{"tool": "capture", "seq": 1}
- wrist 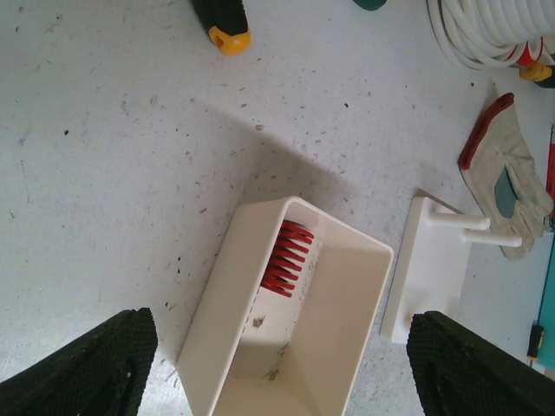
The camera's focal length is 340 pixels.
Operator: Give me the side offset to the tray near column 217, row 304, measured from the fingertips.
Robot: I'd say 44 mm to the left.
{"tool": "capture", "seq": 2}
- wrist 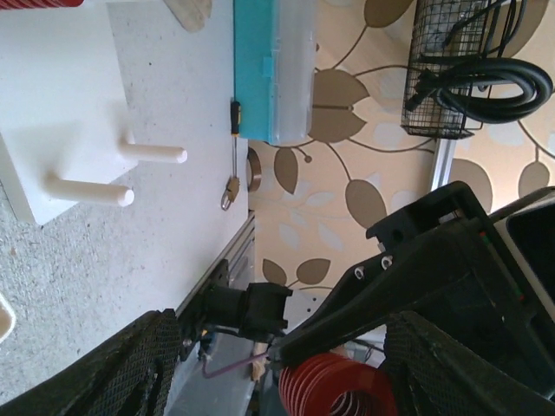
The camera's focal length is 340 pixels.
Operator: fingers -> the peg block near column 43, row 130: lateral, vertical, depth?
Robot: To get to the peg block near column 43, row 130: 162 mm to the left, 25 mm up and 151 mm forward.
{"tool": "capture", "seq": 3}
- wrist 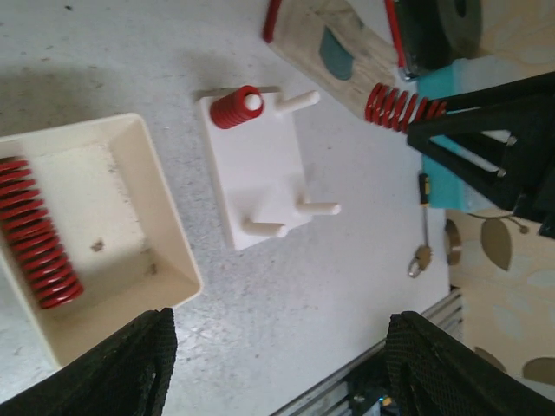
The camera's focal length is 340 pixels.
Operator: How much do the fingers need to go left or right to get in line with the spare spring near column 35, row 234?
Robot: It comes to 173 mm to the left.
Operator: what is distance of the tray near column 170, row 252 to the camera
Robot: Estimated at 286 mm.
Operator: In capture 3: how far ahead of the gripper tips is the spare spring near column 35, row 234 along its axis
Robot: That'd be 128 mm.
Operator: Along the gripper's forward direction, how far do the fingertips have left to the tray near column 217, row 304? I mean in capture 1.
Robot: Approximately 99 mm.
